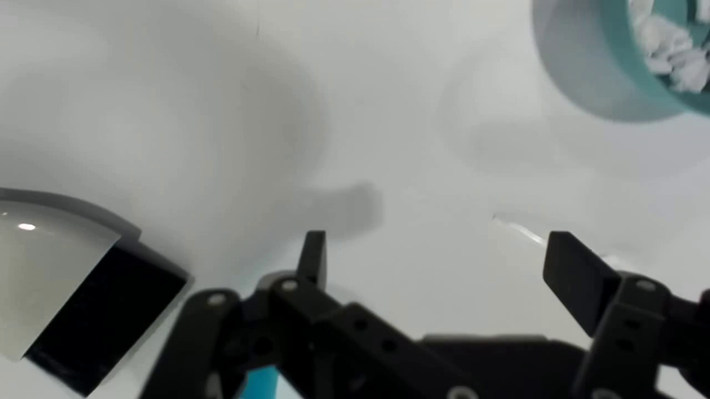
Prompt: Where along the depth axis is the spot at (218, 231), counting from the camera?
A: 14.7 cm
B: 22.3 cm
C: 33.8 cm
Response: C: 33.8 cm

Prompt: Where along the depth axis is the spot at (317, 141), counting from the camera?
A: 32.0 cm
B: 54.9 cm
C: 94.3 cm
Response: A: 32.0 cm

Prompt: Where along the depth axis is the spot at (203, 253), counting from the camera?
A: 34.3 cm
B: 19.1 cm
Response: A: 34.3 cm

Prompt: Where along the depth axis is the spot at (358, 188), counting from the camera?
A: 16.9 cm
B: 33.0 cm
C: 8.7 cm
Response: B: 33.0 cm

Prompt: Where along the depth axis is the spot at (519, 64), counting from the camera?
A: 30.6 cm
B: 131.6 cm
C: 63.4 cm
Response: A: 30.6 cm

Prompt: Where along the depth axis is the spot at (675, 78), counting from the camera?
A: 29.2 cm
B: 18.3 cm
Response: A: 29.2 cm

Prompt: So how far is the spot at (675, 78) from the spot at (196, 144)?
A: 35.8 cm
B: 19.8 cm
Response: A: 35.8 cm

Prompt: What is the distance between the camera and the spot at (196, 144)?
A: 15.2 cm
B: 31.9 cm
Response: B: 31.9 cm

